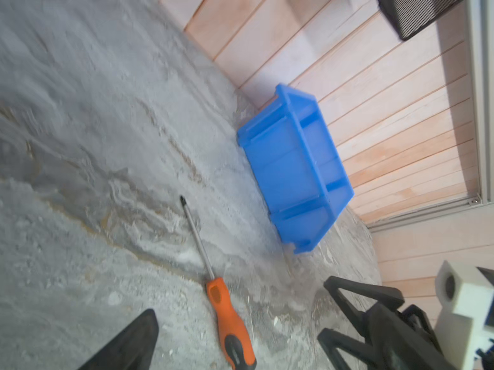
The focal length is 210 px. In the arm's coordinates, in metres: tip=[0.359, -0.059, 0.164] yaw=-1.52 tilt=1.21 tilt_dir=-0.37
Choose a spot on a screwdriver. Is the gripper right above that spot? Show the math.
Screwdriver: at (234, 338)
Spot straight below the gripper: (130, 331)
Gap right in the picture ≈ 0.095 m
Gap up in the picture ≈ -0.005 m
Picture right, in the arm's axes = (cos(yaw), sin(yaw)) = (cos(-1.52), sin(-1.52)) = (0.051, -0.999)
Picture up, in the arm's axes = (-sin(yaw), cos(yaw)) = (0.999, 0.051)
Move = gap right · picture right + gap up · picture up = 0.095 · (0.051, -0.999) + (-0.005) · (0.999, 0.051) = (0.000, -0.095) m
Goal = tip + move = (0.359, -0.059) + (0.000, -0.095) = (0.359, -0.154) m
Length of the move = √(0.000² + (-0.095)²) = 0.095 m
Lined up (within 0.02 m)? 0.095 ≥ 0.02, so no
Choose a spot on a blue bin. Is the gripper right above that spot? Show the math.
Blue bin: at (285, 141)
Spot straight below the gripper: (130, 331)
Gap right in the picture ≈ 0.118 m
Gap up in the picture ≈ 0.232 m
Picture right, in the arm's axes = (cos(yaw), sin(yaw)) = (cos(-1.52), sin(-1.52)) = (0.051, -0.999)
Picture up, in the arm's axes = (-sin(yaw), cos(yaw)) = (0.999, 0.051)
Move = gap right · picture right + gap up · picture up = 0.118 · (0.051, -0.999) + 0.232 · (0.999, 0.051) = (0.238, -0.106) m
Goal = tip + move = (0.359, -0.059) + (0.238, -0.106) = (0.597, -0.165) m
Length of the move = √(0.238² + (-0.106)²) = 0.261 m
Lined up (within 0.02 m)? 0.261 ≥ 0.02, so no
